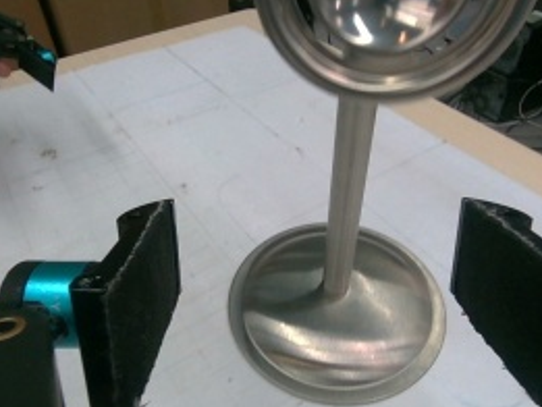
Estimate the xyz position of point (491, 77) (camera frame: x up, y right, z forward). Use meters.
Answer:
(0.437, 0.766, 1.577)

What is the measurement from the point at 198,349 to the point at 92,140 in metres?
0.29

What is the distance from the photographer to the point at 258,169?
427 mm

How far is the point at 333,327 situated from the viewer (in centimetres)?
28.8

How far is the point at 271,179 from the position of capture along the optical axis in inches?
16.37

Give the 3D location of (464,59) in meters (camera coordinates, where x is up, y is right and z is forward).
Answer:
(0.052, 0.069, 0.162)

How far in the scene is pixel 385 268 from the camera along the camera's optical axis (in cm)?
31.9

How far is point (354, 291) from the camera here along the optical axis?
30.6cm

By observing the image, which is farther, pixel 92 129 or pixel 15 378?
pixel 92 129

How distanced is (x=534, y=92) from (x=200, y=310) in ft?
5.38

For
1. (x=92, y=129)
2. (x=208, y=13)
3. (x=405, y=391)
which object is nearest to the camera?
(x=405, y=391)

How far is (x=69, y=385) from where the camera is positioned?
271 millimetres

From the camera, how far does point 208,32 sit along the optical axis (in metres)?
0.72

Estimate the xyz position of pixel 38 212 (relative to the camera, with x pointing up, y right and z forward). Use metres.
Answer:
(-0.008, -0.203, 0.392)

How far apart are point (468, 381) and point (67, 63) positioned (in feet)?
2.14

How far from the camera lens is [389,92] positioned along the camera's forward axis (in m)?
0.17

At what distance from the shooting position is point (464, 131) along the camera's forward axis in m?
0.46

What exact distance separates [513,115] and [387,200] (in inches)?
58.36

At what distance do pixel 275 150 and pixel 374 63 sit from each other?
27.5cm

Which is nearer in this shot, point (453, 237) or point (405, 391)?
point (405, 391)

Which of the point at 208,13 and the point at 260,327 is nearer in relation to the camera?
the point at 260,327

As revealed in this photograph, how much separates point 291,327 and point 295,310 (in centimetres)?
1.3

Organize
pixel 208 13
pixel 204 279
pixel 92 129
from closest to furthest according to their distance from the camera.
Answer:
pixel 204 279 → pixel 92 129 → pixel 208 13
